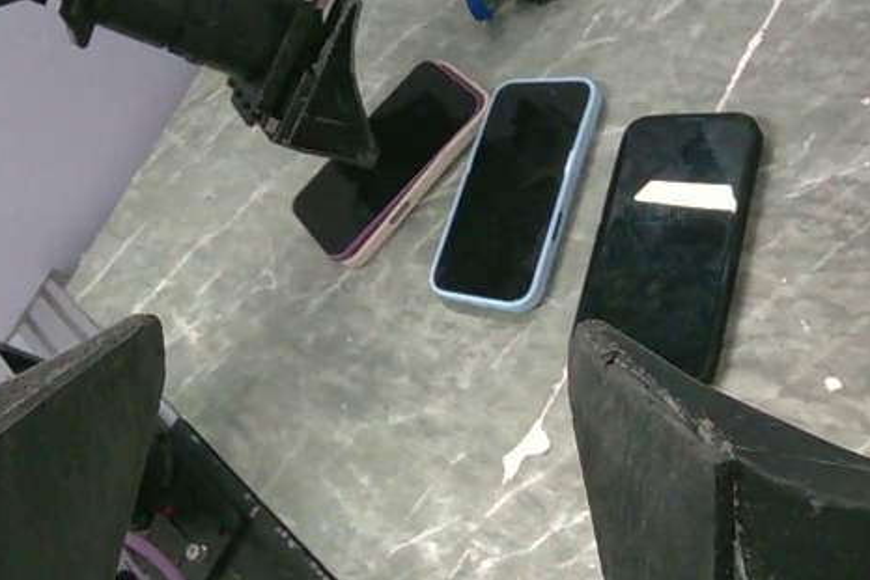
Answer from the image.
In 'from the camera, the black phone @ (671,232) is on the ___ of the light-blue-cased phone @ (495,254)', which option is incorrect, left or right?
Left
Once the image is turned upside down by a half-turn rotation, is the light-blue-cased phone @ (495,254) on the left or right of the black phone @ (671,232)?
Right
